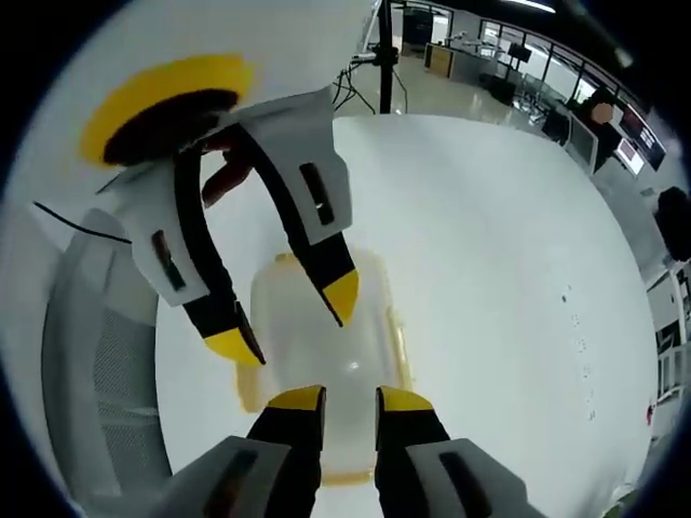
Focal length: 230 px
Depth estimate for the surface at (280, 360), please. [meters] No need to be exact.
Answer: Depth: 0.21 meters.
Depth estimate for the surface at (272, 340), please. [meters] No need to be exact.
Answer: Depth: 0.22 meters.
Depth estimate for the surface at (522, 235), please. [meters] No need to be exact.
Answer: Depth: 0.26 meters.
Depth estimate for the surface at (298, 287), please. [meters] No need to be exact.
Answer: Depth: 0.25 meters.
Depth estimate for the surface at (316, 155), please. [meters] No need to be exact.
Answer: Depth: 0.07 meters.
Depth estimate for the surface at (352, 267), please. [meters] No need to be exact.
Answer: Depth: 0.12 meters.
